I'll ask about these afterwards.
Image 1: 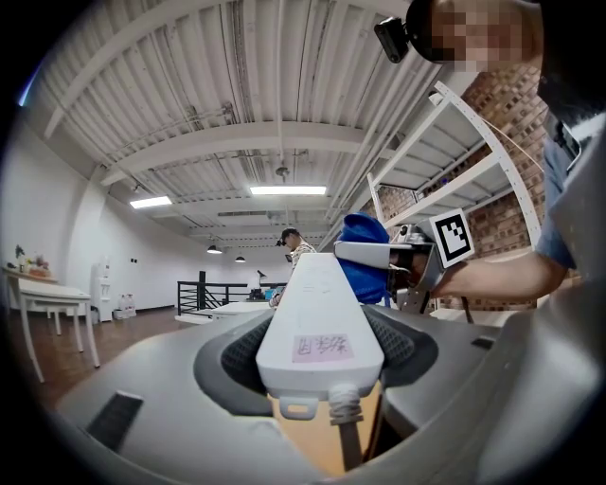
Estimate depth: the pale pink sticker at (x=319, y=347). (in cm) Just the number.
6

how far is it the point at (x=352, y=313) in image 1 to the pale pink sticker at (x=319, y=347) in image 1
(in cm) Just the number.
4

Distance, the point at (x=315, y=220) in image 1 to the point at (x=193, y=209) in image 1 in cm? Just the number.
309

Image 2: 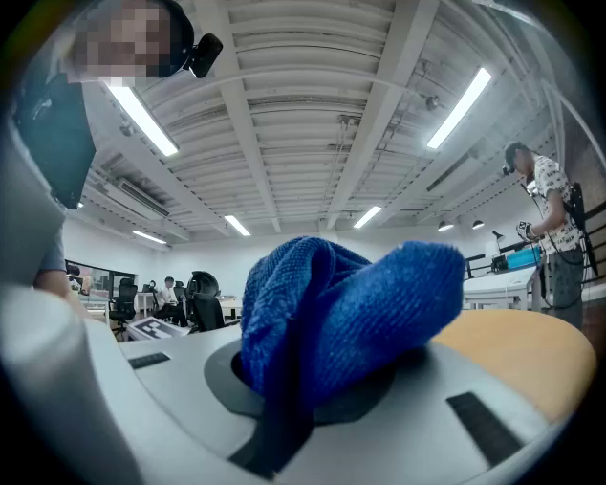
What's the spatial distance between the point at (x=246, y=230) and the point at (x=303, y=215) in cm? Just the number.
146

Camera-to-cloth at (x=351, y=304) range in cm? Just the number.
8

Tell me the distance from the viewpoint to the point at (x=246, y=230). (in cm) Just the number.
322

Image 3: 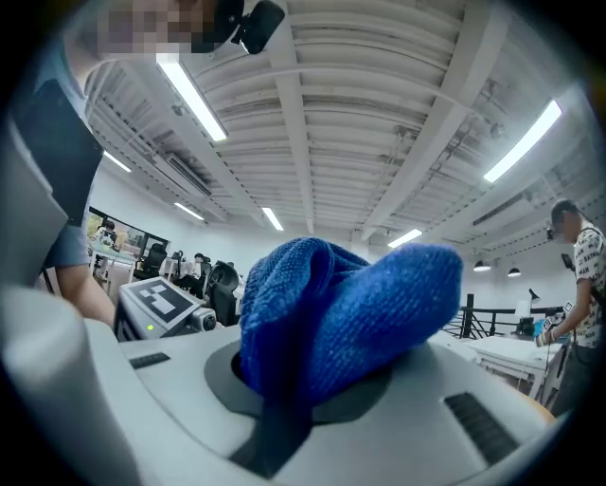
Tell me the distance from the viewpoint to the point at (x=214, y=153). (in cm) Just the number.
205

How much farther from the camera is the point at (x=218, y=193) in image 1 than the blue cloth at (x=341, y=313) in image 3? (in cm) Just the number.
258

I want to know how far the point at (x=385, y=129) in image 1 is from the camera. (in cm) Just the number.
131

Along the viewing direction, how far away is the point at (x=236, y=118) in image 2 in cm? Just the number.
115

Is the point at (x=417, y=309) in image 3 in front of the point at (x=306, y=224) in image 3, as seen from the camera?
Yep

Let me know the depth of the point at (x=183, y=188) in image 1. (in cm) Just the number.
228

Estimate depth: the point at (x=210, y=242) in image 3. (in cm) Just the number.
400

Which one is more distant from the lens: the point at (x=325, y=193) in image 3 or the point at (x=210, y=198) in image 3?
point at (x=210, y=198) in image 3

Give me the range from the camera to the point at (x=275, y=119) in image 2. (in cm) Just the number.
138

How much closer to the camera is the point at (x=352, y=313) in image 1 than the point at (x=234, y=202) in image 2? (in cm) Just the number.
289

